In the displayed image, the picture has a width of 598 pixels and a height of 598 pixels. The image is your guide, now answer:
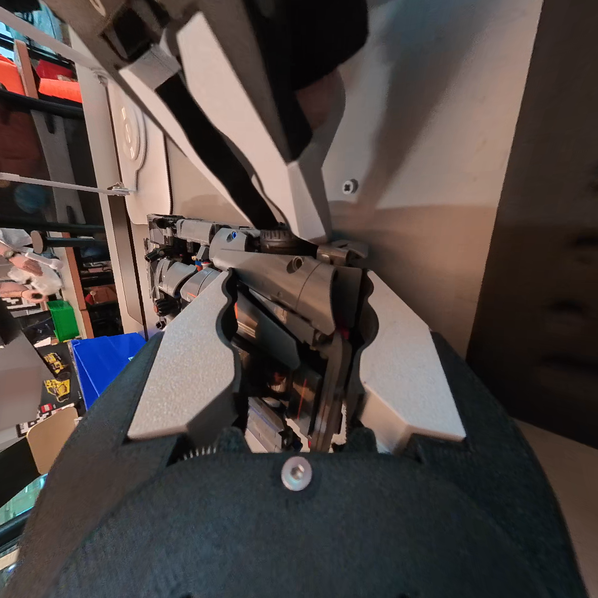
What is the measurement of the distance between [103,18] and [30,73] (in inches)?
70.02

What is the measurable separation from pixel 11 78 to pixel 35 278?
1000mm

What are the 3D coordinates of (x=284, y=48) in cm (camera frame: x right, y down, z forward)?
(-0.4, -6.4, 6.4)

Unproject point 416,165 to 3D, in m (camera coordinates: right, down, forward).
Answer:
(0.058, -0.066, 0.125)

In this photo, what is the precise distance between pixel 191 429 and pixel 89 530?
0.02 metres

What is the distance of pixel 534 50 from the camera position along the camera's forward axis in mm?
87

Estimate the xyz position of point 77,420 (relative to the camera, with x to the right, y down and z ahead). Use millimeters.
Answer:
(-1392, 767, 1578)

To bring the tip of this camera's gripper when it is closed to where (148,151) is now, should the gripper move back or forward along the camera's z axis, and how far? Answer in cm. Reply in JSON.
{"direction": "forward", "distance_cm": 16.4}

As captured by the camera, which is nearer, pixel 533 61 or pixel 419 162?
pixel 533 61

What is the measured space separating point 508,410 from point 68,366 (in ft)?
6.93

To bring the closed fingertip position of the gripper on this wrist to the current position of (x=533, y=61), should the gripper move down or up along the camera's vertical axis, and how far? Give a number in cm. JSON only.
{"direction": "up", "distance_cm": 6.8}

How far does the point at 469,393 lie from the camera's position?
6.9 cm

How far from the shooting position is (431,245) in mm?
127

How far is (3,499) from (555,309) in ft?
7.39

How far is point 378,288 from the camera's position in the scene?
11.4 cm

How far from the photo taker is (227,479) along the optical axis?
0.158 ft

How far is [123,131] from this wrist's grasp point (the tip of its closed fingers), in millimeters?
380

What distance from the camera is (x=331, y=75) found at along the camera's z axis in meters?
0.10

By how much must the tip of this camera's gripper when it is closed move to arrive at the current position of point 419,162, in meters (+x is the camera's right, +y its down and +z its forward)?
(0.059, -0.052, -0.028)

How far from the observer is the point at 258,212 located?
0.15 metres

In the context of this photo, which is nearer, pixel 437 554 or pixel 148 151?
pixel 437 554

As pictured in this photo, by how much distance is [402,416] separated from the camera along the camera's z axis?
63 millimetres

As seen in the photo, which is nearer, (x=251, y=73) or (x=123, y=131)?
(x=251, y=73)

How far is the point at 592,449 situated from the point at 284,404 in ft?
0.42

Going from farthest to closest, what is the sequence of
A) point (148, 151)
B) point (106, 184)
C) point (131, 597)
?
point (106, 184)
point (148, 151)
point (131, 597)

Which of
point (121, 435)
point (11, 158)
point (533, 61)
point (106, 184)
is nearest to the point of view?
point (121, 435)

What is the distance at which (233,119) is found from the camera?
82 millimetres
